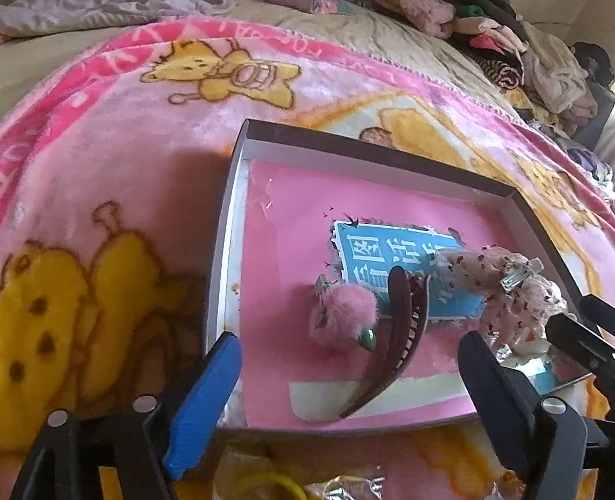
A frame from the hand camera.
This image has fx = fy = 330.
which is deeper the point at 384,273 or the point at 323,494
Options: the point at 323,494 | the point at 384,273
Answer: the point at 384,273
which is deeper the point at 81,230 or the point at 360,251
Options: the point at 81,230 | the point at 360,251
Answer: the point at 360,251
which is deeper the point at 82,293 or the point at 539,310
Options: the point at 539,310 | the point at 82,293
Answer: the point at 539,310
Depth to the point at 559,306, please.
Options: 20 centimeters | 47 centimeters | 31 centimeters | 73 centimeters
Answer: 20 centimeters
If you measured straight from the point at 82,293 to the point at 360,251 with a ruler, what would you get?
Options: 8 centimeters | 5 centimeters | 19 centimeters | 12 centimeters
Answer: 19 centimeters
